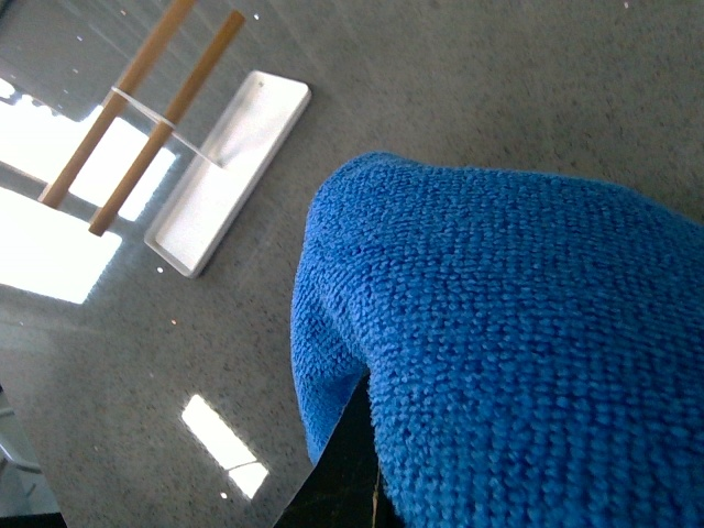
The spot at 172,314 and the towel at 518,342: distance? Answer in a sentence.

Measured in 3D, the distance from the spot at 172,314 to the towel at 518,342 is 44.9 cm.

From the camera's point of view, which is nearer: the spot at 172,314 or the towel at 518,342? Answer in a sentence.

Between the spot at 172,314 and the towel at 518,342, the one closer to the camera is the towel at 518,342.

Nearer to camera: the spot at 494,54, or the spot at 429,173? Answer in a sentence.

For the spot at 494,54 versus the spot at 429,173, closer to the camera is the spot at 429,173.

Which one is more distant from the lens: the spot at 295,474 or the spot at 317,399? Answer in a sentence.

In this photo, of the spot at 295,474 and the spot at 317,399, the more distant one is the spot at 295,474.

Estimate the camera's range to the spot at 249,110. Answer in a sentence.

From the viewpoint of this photo, the spot at 249,110 is 50.5 cm away.

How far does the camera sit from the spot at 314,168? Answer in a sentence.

In camera coordinates, the spot at 314,168 has a depth of 44.0 cm.

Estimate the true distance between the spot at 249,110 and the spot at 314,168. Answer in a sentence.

A string stretched from the spot at 249,110 to the spot at 314,168 would measure 13.3 cm.

